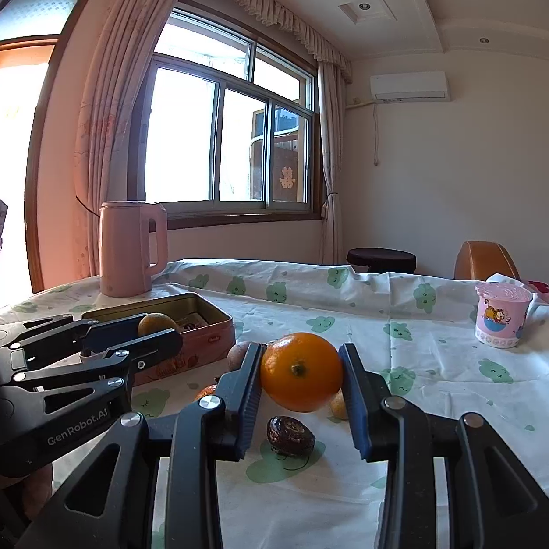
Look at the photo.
1. For reaching the pink kettle at (x=124, y=243), does the large orange at (x=299, y=367) go up or down in the picture?
A. down
B. up
B.
2. Is the large orange at (x=299, y=367) positioned on the right or on the left of the pink cartoon cup at (x=504, y=304), as seen in the image?
A. right
B. left
B.
3. Along the horizontal axis of the image, is the dark wrinkled brown fruit at (x=290, y=437) left or right of the pink cartoon cup at (x=504, y=304)?
A. right
B. left
B.
4. In the camera view, which way is the pink kettle at (x=124, y=243) from the dark wrinkled brown fruit at (x=290, y=437): left or right?
A. left
B. right
A.
5. Looking from the pink kettle at (x=124, y=243) in the image, is the dark wrinkled brown fruit at (x=290, y=437) up or down?
A. up
B. down
B.
6. Would you say the large orange at (x=299, y=367) is closer to the viewer than the pink cartoon cup at (x=504, y=304), or farther from the viewer?
A. closer
B. farther
A.
7. So to get the dark wrinkled brown fruit at (x=290, y=437) to the pink cartoon cup at (x=504, y=304), are we moving it closer to the camera or farther from the camera?
A. closer
B. farther
B.
8. Is the large orange at (x=299, y=367) narrow enough to fit between fingers that open to 0.074 metres?
A. No
B. Yes
B.
